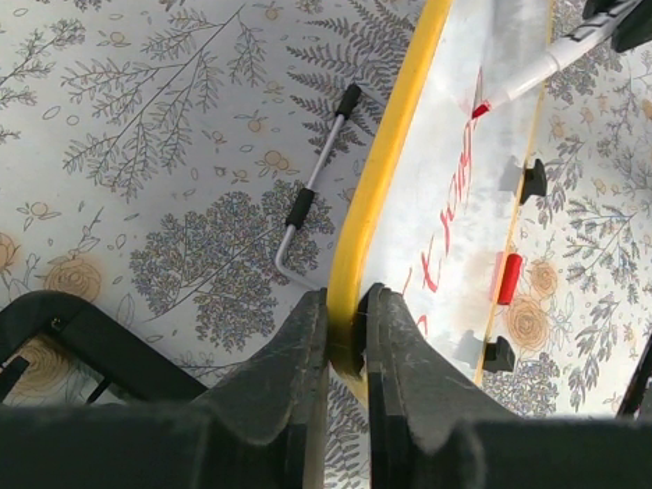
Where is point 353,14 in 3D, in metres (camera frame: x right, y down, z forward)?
(0.021, -0.174, 0.449)

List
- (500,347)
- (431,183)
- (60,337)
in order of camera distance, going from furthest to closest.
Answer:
(500,347) → (60,337) → (431,183)

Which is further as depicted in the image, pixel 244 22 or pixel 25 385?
pixel 244 22

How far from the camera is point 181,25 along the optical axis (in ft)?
1.27

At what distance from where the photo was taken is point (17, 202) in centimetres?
32.3

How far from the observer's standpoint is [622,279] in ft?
1.63

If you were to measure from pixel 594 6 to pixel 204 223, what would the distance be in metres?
0.24

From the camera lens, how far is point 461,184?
0.23 m

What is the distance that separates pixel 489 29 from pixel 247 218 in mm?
198

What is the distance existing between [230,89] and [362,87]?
0.10 m

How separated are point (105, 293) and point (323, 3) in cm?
26.0

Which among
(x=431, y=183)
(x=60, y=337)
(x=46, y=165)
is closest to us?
(x=431, y=183)

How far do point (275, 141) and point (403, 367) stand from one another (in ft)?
1.04

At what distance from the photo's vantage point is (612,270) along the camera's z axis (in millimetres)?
495

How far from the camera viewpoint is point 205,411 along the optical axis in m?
0.04

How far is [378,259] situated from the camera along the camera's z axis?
0.14m

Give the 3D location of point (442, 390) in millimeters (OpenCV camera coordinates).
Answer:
(16, 20, 82)

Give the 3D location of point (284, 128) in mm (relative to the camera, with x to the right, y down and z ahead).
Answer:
(-27, -77, 400)

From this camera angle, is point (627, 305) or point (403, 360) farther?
point (627, 305)

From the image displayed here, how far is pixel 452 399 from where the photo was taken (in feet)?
0.26

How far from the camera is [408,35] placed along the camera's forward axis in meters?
0.47

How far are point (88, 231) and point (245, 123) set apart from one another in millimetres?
119

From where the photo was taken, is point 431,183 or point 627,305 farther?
point 627,305
